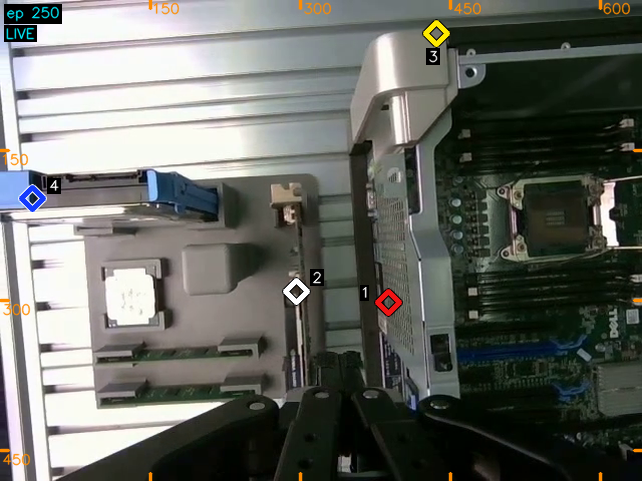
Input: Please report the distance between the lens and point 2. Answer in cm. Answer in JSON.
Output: {"result_cm": 30.0}
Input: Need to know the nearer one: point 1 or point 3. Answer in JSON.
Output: {"result": "point 3"}
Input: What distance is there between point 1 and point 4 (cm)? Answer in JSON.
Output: {"result_cm": 23.7}
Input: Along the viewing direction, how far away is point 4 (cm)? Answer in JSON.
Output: {"result_cm": 21.2}
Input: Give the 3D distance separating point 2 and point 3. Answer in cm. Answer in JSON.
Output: {"result_cm": 19.1}
